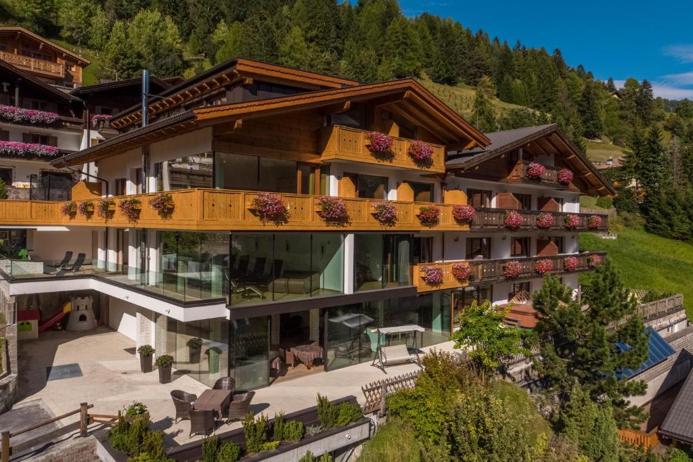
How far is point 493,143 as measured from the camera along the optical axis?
24328 millimetres

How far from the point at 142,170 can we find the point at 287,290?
7976 mm

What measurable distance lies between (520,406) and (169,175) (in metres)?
14.7

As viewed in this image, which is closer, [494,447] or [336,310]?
[494,447]

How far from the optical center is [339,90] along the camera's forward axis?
641 inches

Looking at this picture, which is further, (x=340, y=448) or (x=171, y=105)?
(x=171, y=105)

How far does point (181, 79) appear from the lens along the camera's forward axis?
32750 mm

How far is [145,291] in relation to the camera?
15.7 meters

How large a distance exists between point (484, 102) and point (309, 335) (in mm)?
61373

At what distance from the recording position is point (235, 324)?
14.0 m

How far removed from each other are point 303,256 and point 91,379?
26.0 feet

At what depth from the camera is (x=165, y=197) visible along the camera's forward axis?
13797mm

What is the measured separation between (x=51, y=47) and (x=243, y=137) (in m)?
38.8

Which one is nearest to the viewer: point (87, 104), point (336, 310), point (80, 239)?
point (336, 310)

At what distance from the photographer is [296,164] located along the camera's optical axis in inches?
651

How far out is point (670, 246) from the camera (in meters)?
41.1

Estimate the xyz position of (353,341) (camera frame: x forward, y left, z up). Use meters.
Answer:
(17.27, -0.26, -4.10)

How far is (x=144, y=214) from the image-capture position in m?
15.4

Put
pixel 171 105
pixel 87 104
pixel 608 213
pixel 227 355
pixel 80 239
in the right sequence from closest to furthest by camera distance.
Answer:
pixel 227 355 < pixel 171 105 < pixel 80 239 < pixel 87 104 < pixel 608 213

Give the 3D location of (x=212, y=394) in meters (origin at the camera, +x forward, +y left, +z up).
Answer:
(12.24, 3.52, -4.31)

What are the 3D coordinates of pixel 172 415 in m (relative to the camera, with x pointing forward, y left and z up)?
(12.45, 4.67, -4.95)

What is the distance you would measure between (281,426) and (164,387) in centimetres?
576

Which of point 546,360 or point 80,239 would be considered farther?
point 80,239
